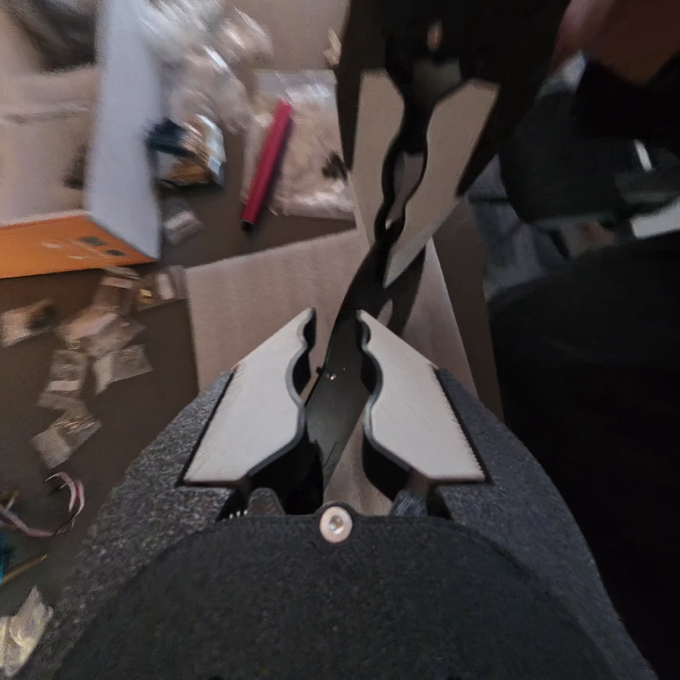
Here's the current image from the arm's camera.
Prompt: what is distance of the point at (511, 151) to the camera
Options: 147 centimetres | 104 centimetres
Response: 104 centimetres

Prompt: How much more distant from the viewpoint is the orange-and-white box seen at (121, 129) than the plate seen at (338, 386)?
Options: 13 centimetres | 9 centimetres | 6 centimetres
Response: 9 centimetres

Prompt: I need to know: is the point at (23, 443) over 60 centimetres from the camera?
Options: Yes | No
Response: No

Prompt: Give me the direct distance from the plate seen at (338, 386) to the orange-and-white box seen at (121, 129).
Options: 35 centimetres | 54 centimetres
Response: 35 centimetres

